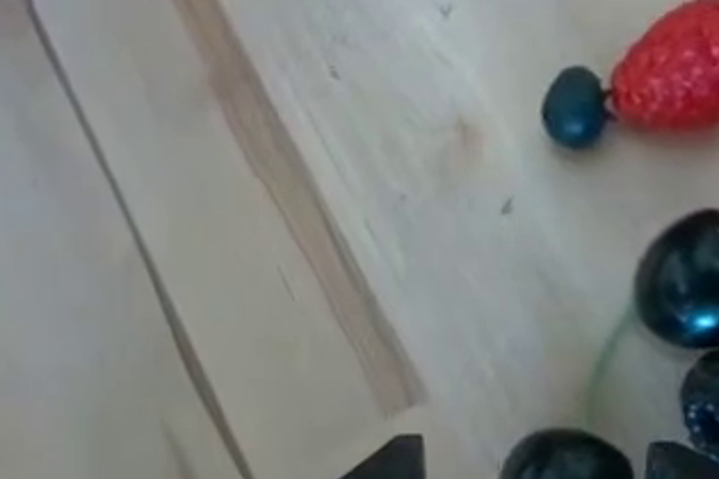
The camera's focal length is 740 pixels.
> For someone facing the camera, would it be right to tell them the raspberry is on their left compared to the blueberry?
yes
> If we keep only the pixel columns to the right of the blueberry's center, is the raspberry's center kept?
yes
